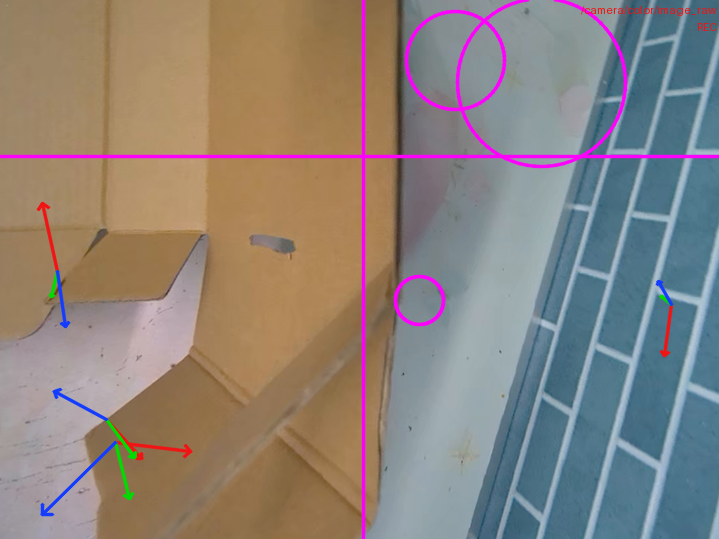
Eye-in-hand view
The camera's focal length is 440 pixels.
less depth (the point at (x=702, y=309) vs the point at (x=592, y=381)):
The point at (x=702, y=309).
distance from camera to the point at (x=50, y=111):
20.0 centimetres.
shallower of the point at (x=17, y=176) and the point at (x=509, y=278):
The point at (x=17, y=176).
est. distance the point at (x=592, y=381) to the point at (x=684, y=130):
23.9 centimetres.
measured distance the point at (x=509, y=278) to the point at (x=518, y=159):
10.7 centimetres.
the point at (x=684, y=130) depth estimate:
37.3 centimetres.
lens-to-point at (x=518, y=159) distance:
39.5 centimetres.
